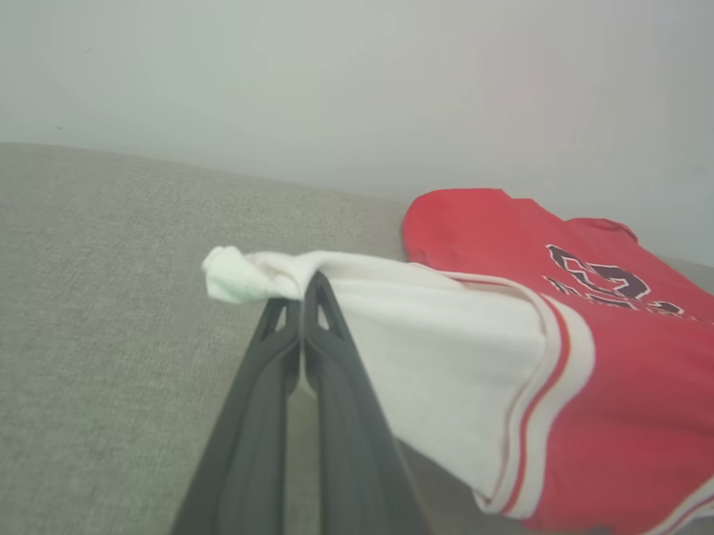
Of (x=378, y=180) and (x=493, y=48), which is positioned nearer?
(x=493, y=48)

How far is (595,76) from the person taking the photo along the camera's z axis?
46.1 centimetres

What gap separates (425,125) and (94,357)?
0.45 m

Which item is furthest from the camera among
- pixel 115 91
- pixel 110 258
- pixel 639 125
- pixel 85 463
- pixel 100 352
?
pixel 639 125

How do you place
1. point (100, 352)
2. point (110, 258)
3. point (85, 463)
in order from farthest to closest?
point (110, 258) → point (100, 352) → point (85, 463)

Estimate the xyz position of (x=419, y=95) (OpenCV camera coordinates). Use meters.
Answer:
(0.077, -0.216, 0.457)

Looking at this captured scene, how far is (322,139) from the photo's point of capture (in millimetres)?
482

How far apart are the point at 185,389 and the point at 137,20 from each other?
434mm

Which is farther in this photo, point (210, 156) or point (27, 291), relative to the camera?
point (210, 156)

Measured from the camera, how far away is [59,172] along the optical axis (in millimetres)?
275

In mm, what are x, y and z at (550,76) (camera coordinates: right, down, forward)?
(236, -235, 456)

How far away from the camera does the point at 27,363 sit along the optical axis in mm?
153

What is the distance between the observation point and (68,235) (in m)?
0.22

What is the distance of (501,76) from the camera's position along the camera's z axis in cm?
45.1

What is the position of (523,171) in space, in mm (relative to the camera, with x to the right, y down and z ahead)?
(236, -138, 538)

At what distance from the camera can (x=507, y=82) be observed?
0.46m

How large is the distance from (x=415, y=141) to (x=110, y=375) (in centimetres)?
44.7

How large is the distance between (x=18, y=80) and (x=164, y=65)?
0.659ft

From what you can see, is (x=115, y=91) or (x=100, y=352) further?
(x=115, y=91)

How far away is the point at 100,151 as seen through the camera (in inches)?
12.76

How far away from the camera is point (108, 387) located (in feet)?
0.52

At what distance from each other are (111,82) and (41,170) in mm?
210

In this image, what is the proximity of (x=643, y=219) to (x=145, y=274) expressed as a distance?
2.337 feet
